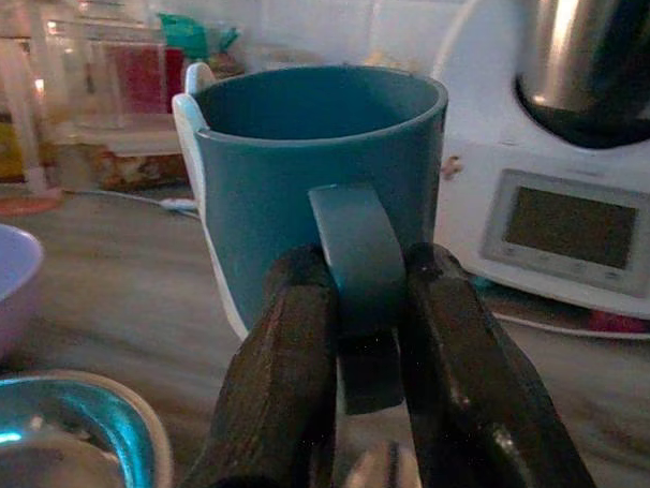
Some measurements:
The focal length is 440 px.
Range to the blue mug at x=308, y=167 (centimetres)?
About 9.3 cm
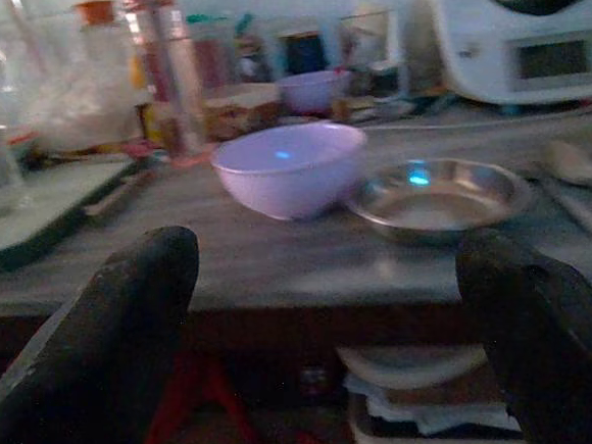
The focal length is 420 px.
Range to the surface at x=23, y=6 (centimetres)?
About 84.9 cm
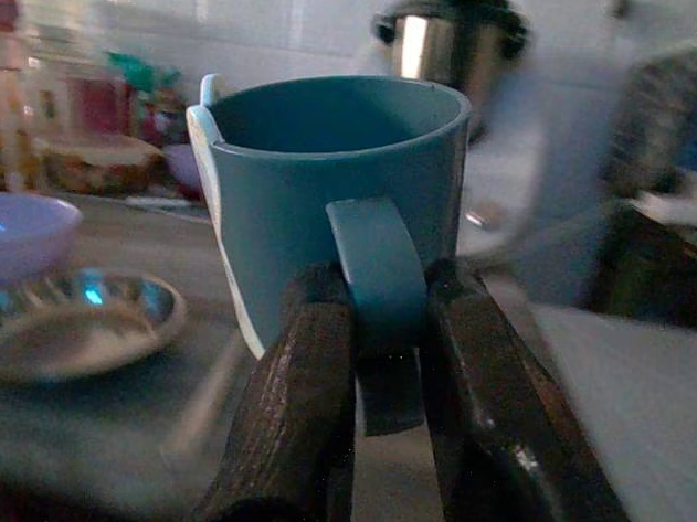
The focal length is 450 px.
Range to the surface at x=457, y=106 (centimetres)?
About 11.9 cm
